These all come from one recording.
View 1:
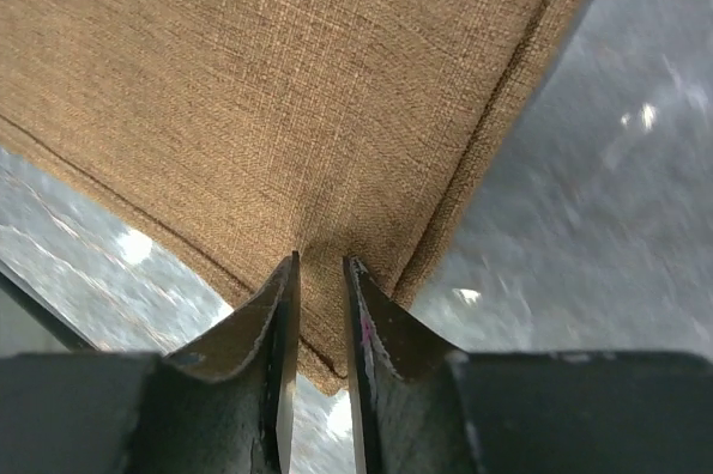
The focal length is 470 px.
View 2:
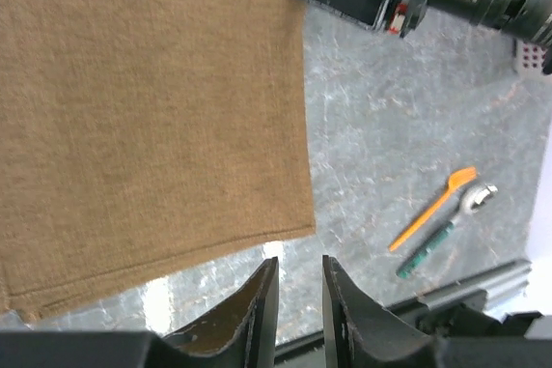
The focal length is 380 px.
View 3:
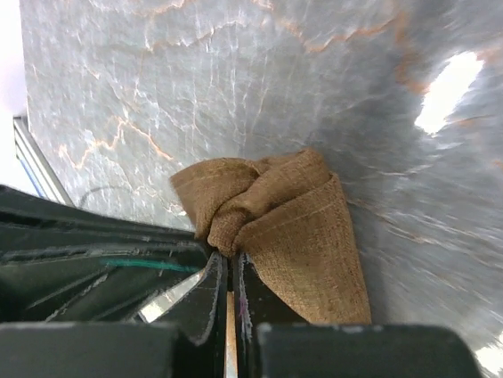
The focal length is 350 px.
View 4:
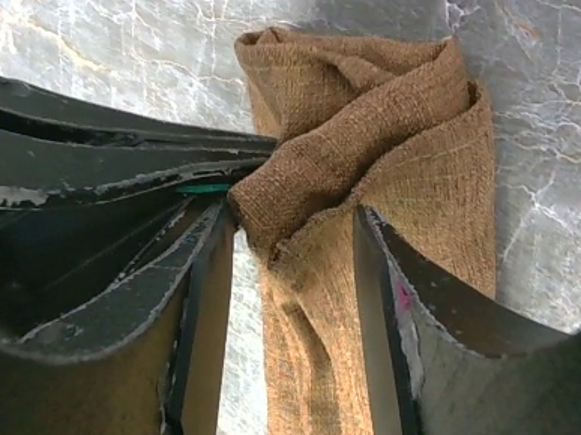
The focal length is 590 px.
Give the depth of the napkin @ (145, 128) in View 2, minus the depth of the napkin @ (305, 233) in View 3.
4.7 inches
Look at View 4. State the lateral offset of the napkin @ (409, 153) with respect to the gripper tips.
1.1 inches right
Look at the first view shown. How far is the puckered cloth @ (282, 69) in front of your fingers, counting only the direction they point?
1.4 inches
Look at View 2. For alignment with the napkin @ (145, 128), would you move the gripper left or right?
left
